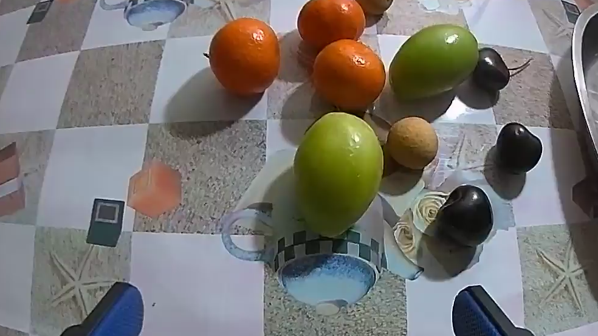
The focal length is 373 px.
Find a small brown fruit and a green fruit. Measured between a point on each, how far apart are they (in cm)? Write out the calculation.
Small brown fruit: pixel (412, 142), depth ≈ 17.1 cm
Green fruit: pixel (337, 174), depth ≈ 15.2 cm
Difference across the image ≈ 4.1 cm
Depth difference = 17.1 - 15.2 = 1.9 cm
Total distance = √(difference across the image² + depth difference²) = √(4.1² + 1.9²) = 4.5 cm
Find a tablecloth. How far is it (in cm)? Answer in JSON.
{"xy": [190, 320], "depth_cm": 16.2}
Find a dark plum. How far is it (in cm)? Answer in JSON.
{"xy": [465, 214], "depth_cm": 15.8}
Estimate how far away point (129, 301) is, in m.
0.10
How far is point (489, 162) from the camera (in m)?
0.19
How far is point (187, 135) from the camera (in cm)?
19.6
